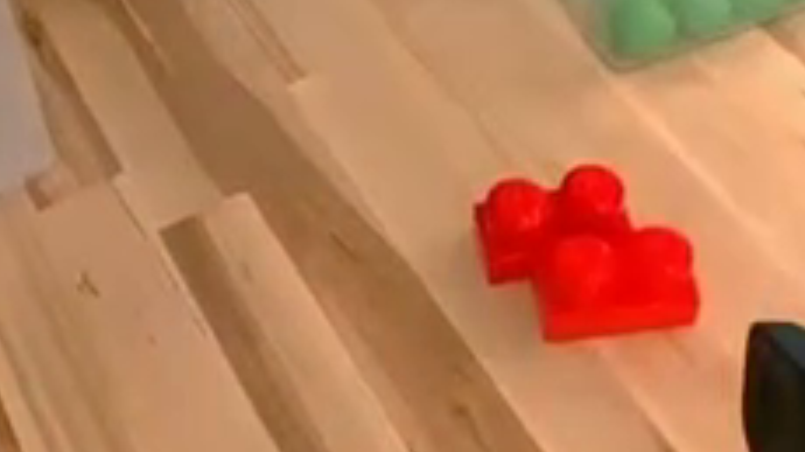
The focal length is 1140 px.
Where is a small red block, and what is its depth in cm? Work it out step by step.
Location: (530, 218)
Edges: (477, 236), (625, 207)
Apparent span = √((625 − 477)² + (236 − 207)²) = 151 px
True span ≈ 6.2 cm
Distance from the camera = focal length × true span / apparent span = 1140 × 6.2 / 151 = 46.8 cm
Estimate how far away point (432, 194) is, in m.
0.518
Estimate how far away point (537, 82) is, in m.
0.557
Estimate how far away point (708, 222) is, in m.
0.502
